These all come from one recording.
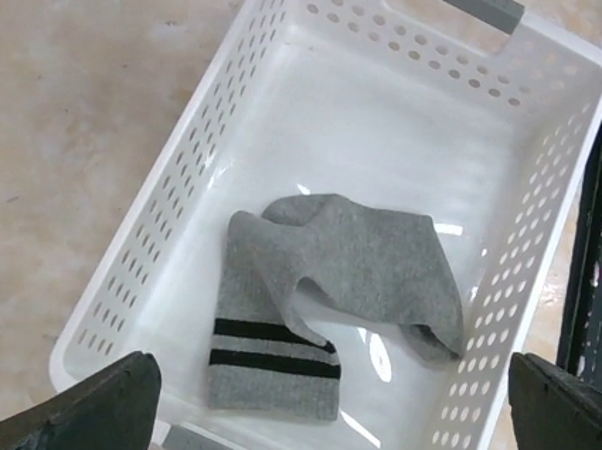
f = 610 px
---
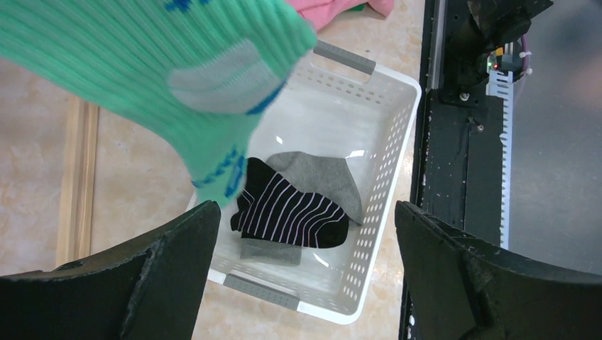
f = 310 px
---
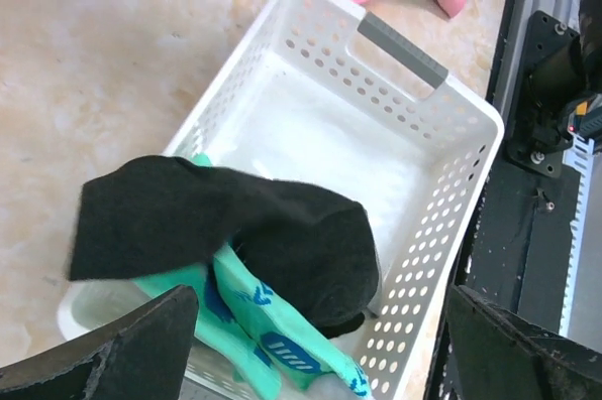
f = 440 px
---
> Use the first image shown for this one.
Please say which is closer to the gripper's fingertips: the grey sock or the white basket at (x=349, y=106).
the grey sock
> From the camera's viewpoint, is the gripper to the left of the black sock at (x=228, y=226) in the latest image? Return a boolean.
false
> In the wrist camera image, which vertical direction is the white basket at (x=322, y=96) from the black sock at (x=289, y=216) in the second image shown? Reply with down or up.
up
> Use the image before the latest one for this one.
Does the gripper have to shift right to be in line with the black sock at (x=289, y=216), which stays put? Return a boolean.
false
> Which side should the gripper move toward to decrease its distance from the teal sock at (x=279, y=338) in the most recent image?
left
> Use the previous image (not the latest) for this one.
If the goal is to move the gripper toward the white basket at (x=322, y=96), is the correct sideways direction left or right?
right
